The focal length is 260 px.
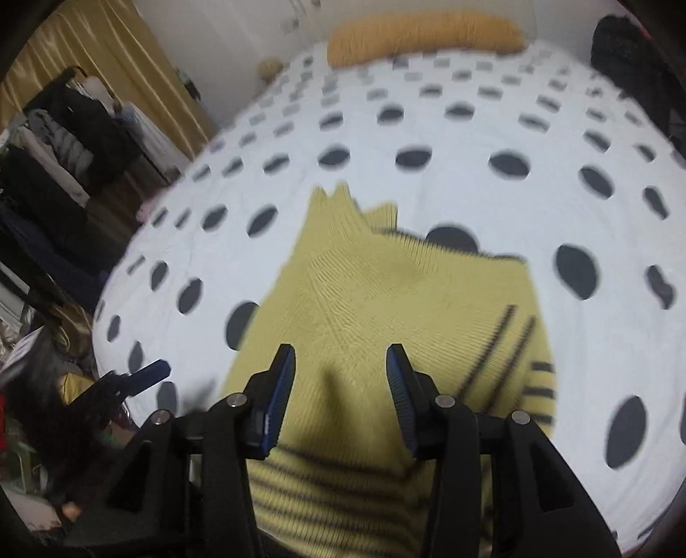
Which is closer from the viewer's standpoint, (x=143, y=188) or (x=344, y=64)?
(x=344, y=64)

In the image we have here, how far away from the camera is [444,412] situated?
2.88 inches

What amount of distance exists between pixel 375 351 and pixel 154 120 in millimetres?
1978

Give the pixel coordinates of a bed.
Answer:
(471, 193)

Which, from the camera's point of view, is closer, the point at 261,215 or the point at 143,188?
the point at 261,215

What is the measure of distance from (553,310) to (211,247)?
1.565 ft

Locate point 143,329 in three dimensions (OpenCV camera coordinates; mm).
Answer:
(-361, 86, 380)

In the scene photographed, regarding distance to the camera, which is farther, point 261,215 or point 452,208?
point 261,215

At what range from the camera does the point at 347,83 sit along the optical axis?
650 mm

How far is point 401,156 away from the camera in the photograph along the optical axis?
1.157ft

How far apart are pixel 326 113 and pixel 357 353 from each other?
1.891 feet

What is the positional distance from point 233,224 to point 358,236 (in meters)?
0.250

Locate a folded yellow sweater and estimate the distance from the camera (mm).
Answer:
[386, 300], 229 mm

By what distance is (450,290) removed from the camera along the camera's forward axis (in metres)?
0.210

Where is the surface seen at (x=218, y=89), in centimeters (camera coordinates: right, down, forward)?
(-93.4, -147.9, 145.5)

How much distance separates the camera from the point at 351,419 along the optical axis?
181mm

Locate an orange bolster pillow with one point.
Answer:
[424,36]

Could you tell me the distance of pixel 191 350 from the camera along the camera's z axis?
1.011 feet

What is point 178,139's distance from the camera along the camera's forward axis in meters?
1.387

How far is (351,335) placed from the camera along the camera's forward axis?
22.1cm
